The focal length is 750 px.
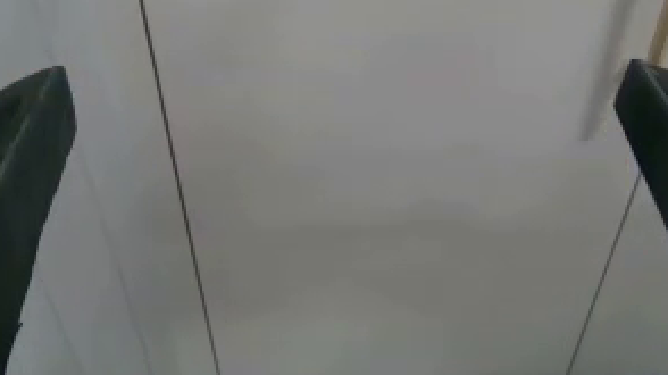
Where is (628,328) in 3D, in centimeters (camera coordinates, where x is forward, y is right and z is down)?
(85.4, 32.5, 15.5)

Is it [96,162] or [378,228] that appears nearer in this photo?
[96,162]

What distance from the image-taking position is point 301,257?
680mm

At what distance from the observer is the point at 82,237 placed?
0.428 metres

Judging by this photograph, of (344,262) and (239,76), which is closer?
(239,76)

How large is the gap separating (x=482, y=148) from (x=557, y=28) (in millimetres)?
121

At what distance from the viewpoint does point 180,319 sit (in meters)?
0.716

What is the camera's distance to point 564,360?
0.894 meters

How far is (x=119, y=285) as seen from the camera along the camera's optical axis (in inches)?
20.25

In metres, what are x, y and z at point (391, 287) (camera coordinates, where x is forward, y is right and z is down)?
(0.734, 0.054, 0.096)

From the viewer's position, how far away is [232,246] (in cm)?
65.4

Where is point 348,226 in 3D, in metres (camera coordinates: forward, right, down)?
(0.657, 0.011, 0.033)

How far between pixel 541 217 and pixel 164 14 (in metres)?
0.397

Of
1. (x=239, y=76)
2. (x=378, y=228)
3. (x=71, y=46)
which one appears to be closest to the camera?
(x=71, y=46)

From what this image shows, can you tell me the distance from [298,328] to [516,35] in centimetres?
38.5

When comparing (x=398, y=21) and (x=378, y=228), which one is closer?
(x=398, y=21)

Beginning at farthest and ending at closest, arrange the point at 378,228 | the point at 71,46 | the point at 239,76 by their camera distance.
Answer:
the point at 378,228
the point at 239,76
the point at 71,46

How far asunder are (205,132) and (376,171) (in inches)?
5.76

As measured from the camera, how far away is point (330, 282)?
71.6 cm

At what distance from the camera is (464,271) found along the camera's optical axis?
0.732 metres

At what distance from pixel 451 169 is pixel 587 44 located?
5.83 inches

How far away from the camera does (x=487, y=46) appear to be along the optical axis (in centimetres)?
53.0

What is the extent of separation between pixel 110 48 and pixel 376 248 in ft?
1.036
